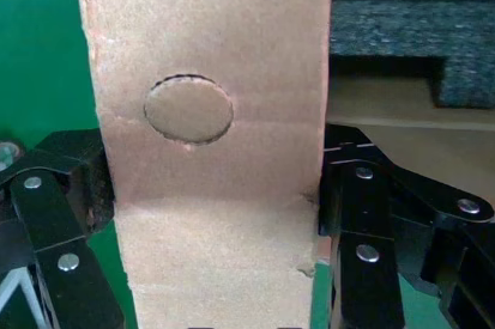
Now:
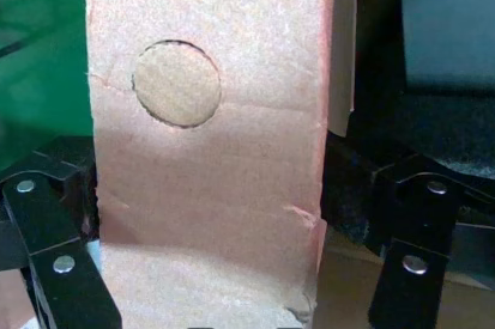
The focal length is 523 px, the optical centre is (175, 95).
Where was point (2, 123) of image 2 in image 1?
out of view
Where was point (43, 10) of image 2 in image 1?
out of view
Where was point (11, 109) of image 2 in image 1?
out of view
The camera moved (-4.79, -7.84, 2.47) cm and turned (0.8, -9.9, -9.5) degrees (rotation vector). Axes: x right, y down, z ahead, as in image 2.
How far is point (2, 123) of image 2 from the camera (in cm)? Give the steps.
In image 1: out of view, so can't triangulate
Depth by eye ≈ 180.8 cm
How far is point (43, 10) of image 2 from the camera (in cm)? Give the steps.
In image 1: out of view, so can't triangulate
Depth by eye ≈ 144.3 cm
